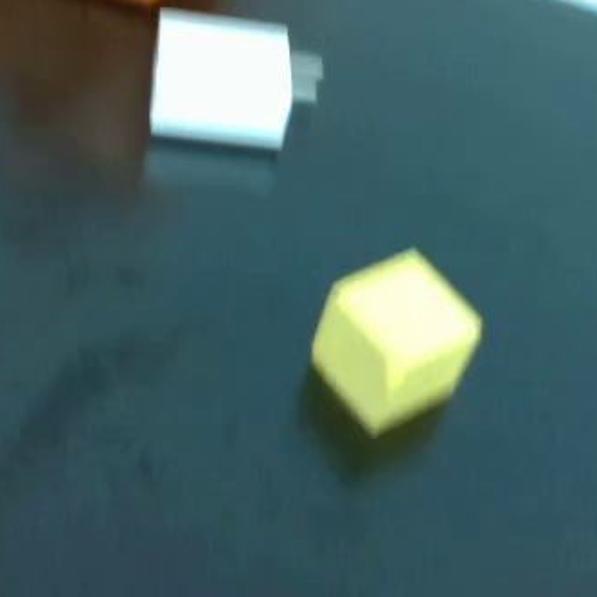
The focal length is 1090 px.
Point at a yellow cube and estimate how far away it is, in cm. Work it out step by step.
Location: (396, 335)
Edge pixels: (331, 388), (454, 290)
Apparent size = √((454 − 331)² + (388 − 290)²) = 157 px
True size ≈ 5.4 cm
Depth = focal length × true size ÷ apparent size = 1090 × 5.4 ÷ 157 = 37.5 cm
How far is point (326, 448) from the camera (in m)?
0.35
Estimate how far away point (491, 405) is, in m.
0.39
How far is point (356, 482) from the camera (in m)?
0.35
